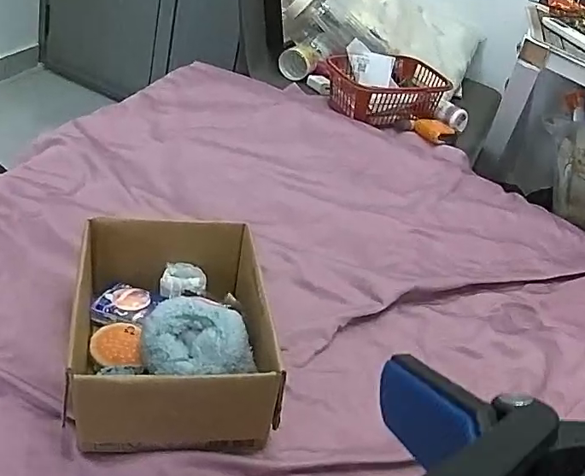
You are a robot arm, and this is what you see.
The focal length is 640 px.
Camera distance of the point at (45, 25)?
Approx. 73.2 inches.

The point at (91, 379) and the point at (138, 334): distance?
Approx. 5.1 inches.

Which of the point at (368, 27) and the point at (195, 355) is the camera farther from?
The point at (368, 27).

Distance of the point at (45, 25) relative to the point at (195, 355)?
Approx. 68.1 inches.

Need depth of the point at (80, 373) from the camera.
Approx. 18.4 inches.

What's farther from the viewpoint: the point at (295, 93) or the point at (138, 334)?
The point at (295, 93).

